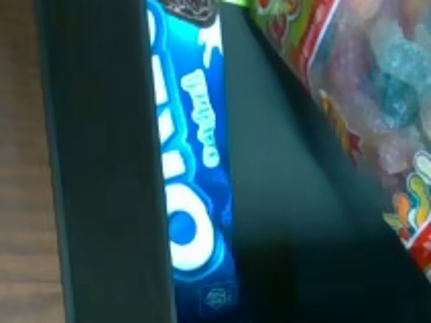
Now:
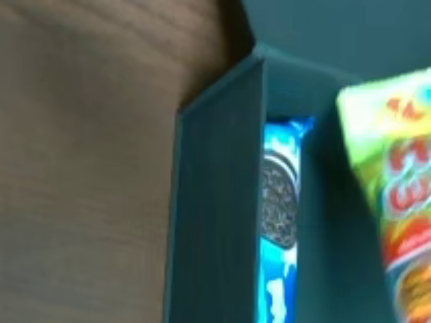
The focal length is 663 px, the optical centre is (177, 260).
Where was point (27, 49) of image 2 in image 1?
out of view
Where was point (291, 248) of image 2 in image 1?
[212, 23]
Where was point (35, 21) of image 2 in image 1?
out of view
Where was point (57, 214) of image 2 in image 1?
out of view
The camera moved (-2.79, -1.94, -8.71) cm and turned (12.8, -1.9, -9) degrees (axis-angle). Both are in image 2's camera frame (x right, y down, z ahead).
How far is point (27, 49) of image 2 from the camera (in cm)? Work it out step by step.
Same point in image 1: out of view, so can't triangulate
Estimated depth ≈ 31.9 cm
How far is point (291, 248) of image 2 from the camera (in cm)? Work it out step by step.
Same point in image 1: (212, 23)
Lens distortion: small
Corrected for the turn = (212, 23) rotated by (-12.8, 1.9, 9) degrees = (255, 189)
Shift in y = 189 - 248 = -59 px
Pixels from centre = 189 - 260 = -71 px
Depth = (focal length · move down - pixels from centre · move ahead) / shift = (663 · (-1.94) - (-71) · (-8.71)) / (-59) = (-1286.22 - 618.41) / (-59) = -1904.63 / (-59) = 32.3 cm
